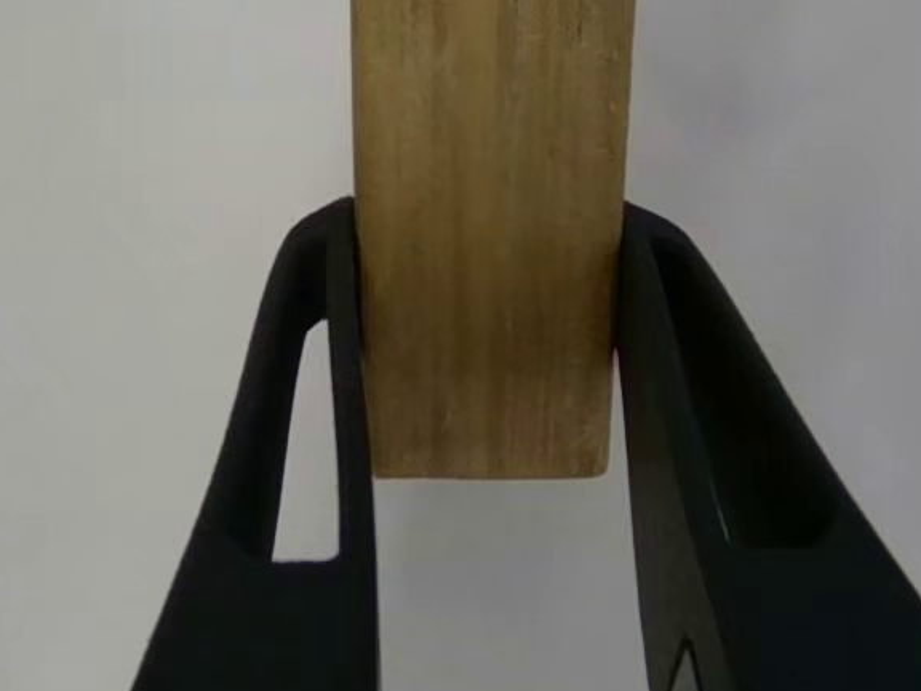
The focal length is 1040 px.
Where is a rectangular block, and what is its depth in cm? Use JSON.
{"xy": [491, 29], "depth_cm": 10.5}
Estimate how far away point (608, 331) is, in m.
0.116
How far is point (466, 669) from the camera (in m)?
0.285
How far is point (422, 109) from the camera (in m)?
0.108
